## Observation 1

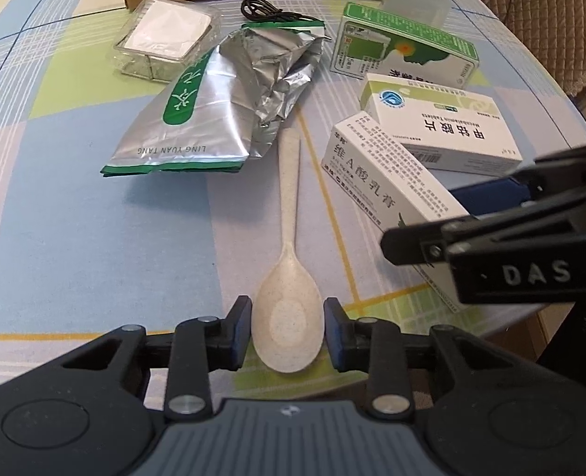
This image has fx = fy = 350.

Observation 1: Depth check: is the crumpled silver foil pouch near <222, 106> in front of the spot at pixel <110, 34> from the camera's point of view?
Yep.

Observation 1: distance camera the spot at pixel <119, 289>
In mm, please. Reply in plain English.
Somewhere near 170 mm.

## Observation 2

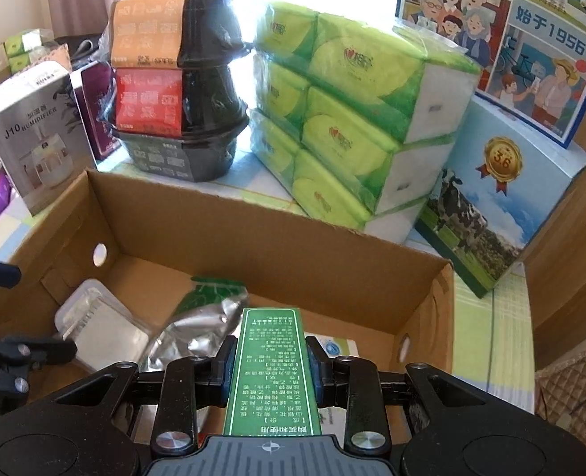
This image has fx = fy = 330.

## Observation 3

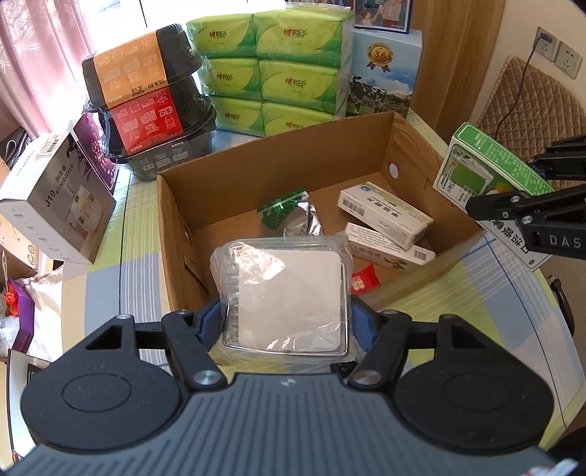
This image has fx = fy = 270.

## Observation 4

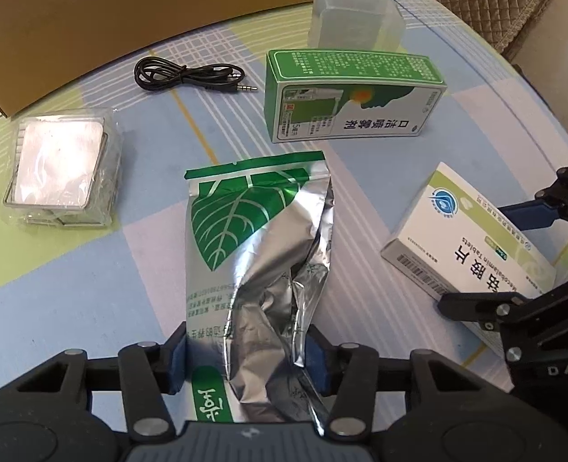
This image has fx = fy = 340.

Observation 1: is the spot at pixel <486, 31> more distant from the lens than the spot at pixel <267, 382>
Yep.

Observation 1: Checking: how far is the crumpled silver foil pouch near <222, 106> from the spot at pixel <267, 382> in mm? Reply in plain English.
141 mm or so.

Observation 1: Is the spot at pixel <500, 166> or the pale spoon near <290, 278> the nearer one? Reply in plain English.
The pale spoon near <290, 278>, by the look of it.

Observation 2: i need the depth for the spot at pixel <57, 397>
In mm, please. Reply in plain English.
Somewhere near 59 mm.

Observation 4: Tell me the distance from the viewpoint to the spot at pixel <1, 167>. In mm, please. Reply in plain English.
Close to 193 mm.

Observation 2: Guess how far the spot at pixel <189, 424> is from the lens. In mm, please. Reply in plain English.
That's 59 mm.

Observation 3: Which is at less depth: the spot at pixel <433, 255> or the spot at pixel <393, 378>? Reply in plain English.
It looks like the spot at pixel <393, 378> is nearer.

